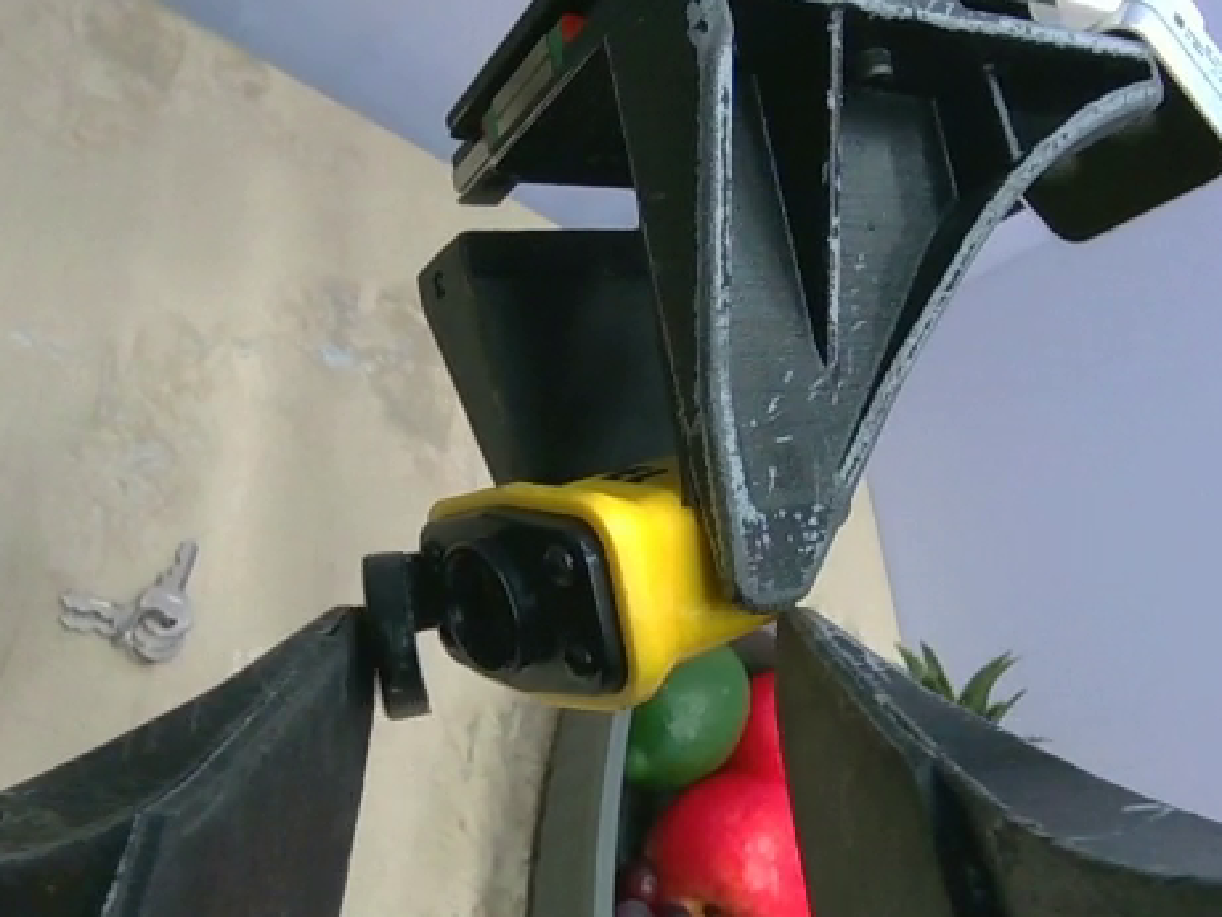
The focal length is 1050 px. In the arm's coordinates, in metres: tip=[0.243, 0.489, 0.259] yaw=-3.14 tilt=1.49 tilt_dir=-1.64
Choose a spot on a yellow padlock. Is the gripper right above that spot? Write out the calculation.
Yellow padlock: at (576, 581)
Going straight down, the gripper lands at: (573, 629)
Error right in the image: about -0.015 m
Error up in the image: about -0.005 m, ignoring height (the point only appears above the landing spot because of the viewpoint)
Image right, in the arm's axes = (cos(yaw), sin(yaw)) = (cos(-3.14), sin(-3.14)) = (-1.000, -0.002)
Image up, in the arm's axes = (-sin(yaw), cos(yaw)) = (0.002, -1.000)
Move = error right * image right + error up * image up = -0.015 * (-1.000, -0.002) + (-0.005) * (0.002, -1.000) = (0.015, 0.005) m
Target = tip + move = (0.243, 0.489) + (0.015, 0.005) = (0.258, 0.494) m
Length of the move = sqrt(0.015^2 + 0.005^2) = 0.016 m
Lined up (within 0.02 m)? 0.016 < 0.02, so yes
